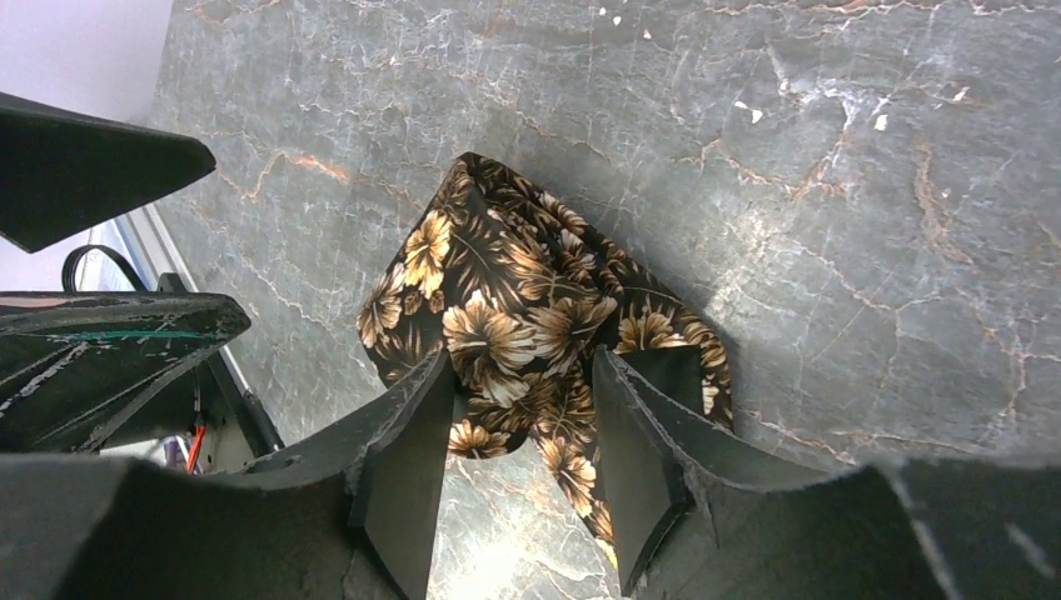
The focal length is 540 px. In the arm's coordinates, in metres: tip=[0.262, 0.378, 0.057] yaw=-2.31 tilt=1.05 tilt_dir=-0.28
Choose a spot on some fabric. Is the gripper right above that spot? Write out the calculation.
Fabric: at (509, 286)
Where the gripper would land: (521, 362)
Error right in the image: about 0.003 m
Error up in the image: about 0.020 m
Image right, in the arm's axes = (cos(yaw), sin(yaw)) = (cos(-2.31), sin(-2.31)) = (-0.674, -0.739)
Image up, in the arm's axes = (-sin(yaw), cos(yaw)) = (0.739, -0.674)
Move = error right * image right + error up * image up = 0.003 * (-0.674, -0.739) + 0.020 * (0.739, -0.674) = (0.013, -0.016) m
Goal = tip + move = (0.262, 0.378) + (0.013, -0.016) = (0.275, 0.362) m
Length of the move = sqrt(0.013^2 + (-0.016)^2) = 0.021 m
Lined up (within 0.02 m)? 0.021 >= 0.02, so no
